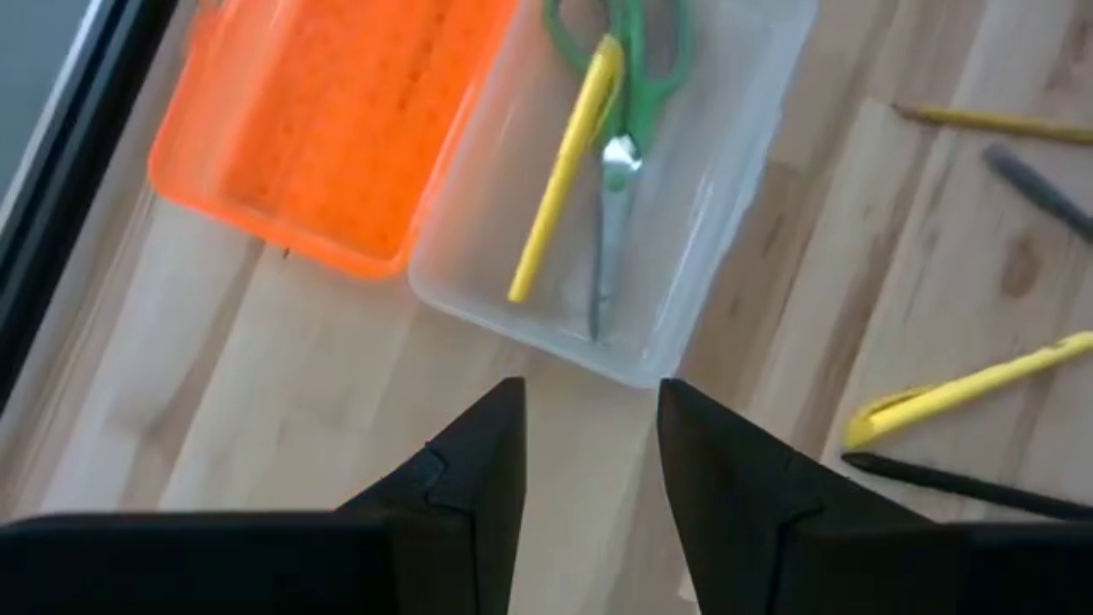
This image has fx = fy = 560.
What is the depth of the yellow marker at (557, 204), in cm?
27.6
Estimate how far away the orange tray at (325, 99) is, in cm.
27.4
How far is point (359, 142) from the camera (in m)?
0.290
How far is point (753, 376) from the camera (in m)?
0.287
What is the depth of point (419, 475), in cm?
6.7
